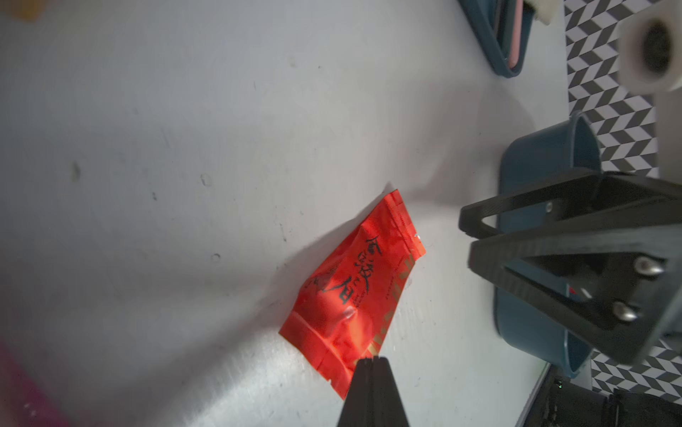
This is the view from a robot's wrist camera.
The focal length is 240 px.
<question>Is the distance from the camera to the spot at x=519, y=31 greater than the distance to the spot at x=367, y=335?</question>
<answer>yes</answer>
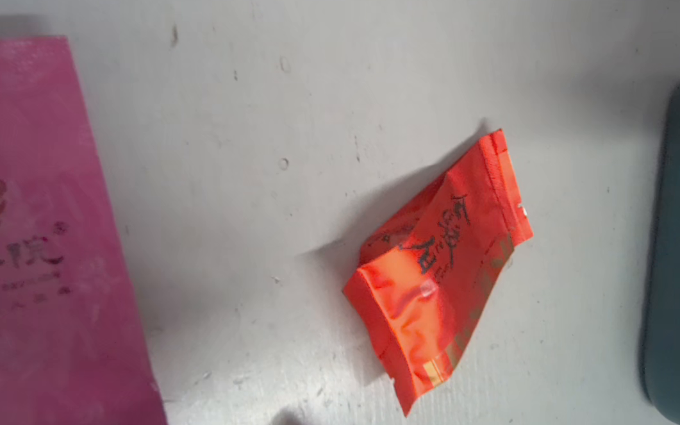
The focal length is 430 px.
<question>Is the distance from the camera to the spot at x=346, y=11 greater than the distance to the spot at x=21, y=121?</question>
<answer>yes</answer>
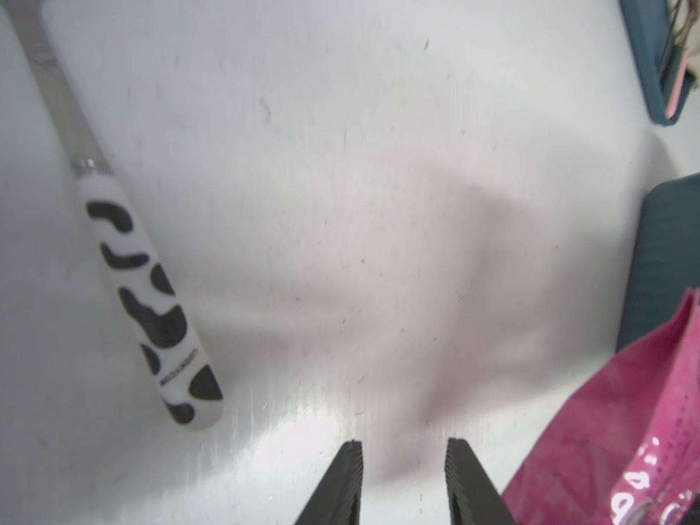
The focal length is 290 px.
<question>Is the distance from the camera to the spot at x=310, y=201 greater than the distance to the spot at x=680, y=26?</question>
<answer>no</answer>
